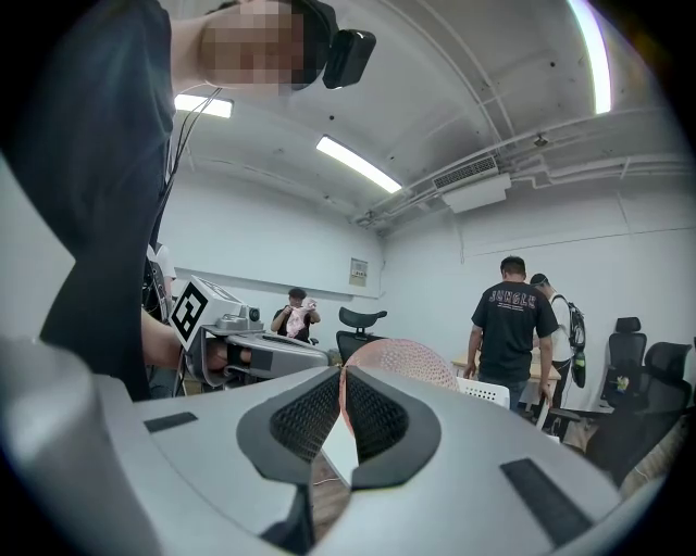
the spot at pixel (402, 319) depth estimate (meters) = 3.19
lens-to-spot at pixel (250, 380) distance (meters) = 0.14
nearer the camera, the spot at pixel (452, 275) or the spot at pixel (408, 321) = spot at pixel (452, 275)
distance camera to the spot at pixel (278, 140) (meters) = 1.70
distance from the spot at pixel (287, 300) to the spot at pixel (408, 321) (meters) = 2.29
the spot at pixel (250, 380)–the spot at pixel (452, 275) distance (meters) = 3.02
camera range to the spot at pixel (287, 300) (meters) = 2.69
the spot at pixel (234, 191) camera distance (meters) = 2.28
